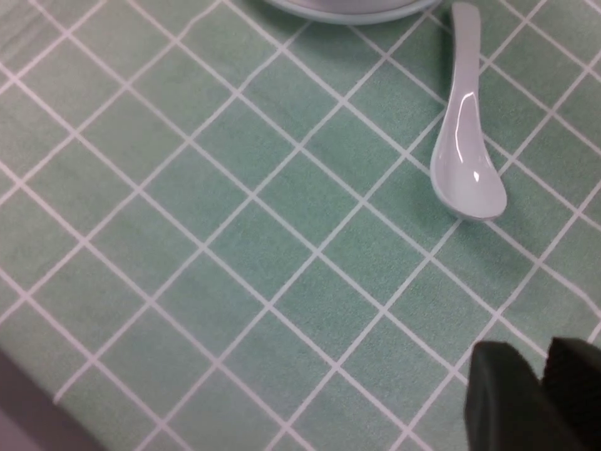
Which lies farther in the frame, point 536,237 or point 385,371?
point 536,237

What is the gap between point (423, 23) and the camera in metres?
0.349

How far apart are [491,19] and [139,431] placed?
1.018ft

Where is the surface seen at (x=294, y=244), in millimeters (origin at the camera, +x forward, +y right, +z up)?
(312, -3, -11)

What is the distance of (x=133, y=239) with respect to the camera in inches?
12.18

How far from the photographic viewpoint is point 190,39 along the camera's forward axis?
339 millimetres

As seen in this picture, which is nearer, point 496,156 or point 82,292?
point 82,292

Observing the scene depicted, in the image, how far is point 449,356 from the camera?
301mm

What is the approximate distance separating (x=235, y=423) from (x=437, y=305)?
12.3 cm

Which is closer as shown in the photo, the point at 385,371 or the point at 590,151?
the point at 385,371

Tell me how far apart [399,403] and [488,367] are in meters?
0.210

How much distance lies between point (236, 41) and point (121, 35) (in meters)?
0.066

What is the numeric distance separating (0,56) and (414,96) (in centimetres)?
23.8

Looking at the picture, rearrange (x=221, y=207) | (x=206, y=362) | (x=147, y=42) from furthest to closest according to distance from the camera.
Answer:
(x=147, y=42)
(x=221, y=207)
(x=206, y=362)

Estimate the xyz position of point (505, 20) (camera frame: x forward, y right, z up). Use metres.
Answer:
(0.351, 0.127, 0.127)

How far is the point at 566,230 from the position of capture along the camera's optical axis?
1.051 feet

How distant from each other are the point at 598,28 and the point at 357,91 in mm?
160

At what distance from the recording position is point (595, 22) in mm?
354

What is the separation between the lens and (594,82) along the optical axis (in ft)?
1.128

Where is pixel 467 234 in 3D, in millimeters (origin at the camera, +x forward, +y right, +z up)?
(317, 95, -5)

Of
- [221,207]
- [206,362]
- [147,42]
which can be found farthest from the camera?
[147,42]

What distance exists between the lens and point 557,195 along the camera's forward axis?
32.5cm

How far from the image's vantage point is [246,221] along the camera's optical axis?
12.38 inches
